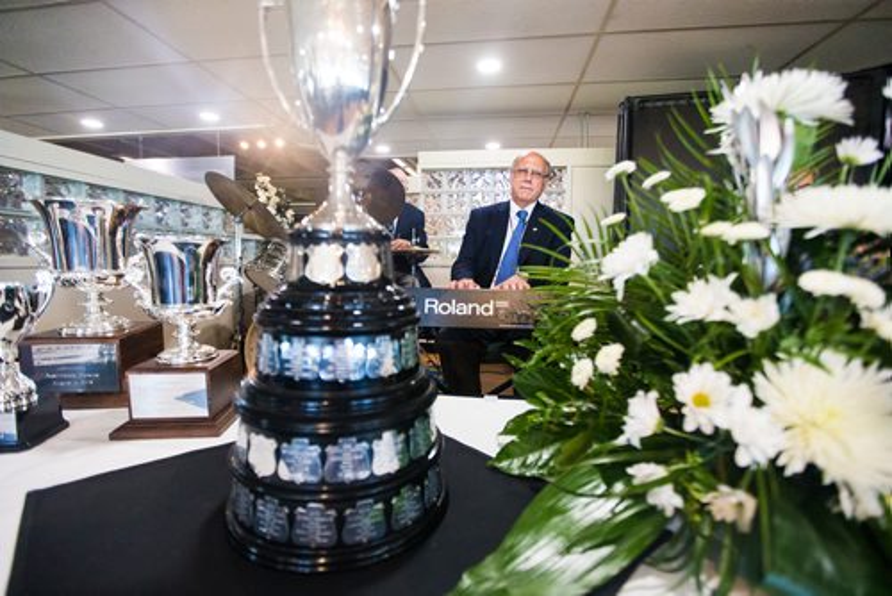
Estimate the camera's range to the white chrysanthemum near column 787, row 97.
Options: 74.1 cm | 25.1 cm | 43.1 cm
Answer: 43.1 cm
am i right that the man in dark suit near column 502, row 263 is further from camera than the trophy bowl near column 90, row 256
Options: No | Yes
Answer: Yes
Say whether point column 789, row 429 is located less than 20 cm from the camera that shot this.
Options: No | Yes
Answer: No
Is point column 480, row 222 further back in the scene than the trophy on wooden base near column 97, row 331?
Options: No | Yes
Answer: Yes
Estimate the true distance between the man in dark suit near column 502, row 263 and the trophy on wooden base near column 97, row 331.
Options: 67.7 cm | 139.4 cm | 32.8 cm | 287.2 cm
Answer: 139.4 cm
